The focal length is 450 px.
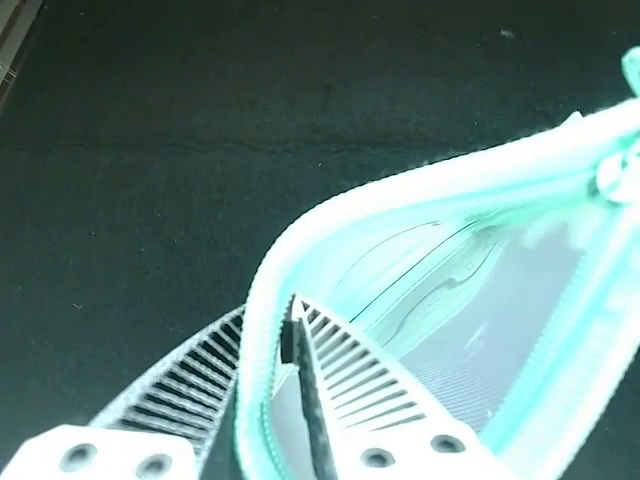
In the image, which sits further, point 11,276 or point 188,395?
point 11,276

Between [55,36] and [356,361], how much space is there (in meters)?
0.411

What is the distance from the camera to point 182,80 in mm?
329

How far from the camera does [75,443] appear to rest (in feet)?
0.238

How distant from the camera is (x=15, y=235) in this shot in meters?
0.357

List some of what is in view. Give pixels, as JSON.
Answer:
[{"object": "pouch", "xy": [469, 299]}]

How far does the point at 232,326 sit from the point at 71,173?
0.292 m

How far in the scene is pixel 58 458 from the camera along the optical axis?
70 mm

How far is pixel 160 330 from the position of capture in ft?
0.993

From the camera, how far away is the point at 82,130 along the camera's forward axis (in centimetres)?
35.1

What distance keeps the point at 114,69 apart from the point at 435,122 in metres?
0.250

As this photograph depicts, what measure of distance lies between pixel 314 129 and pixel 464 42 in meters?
0.103

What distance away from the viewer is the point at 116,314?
12.48 inches

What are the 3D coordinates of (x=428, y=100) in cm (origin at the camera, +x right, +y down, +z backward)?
(6.5, -8.4, -27.2)

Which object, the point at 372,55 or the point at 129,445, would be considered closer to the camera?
the point at 129,445

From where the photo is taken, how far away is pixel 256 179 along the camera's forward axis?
0.297 meters

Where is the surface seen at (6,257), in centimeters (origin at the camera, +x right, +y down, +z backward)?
(-24.7, 1.3, -35.6)
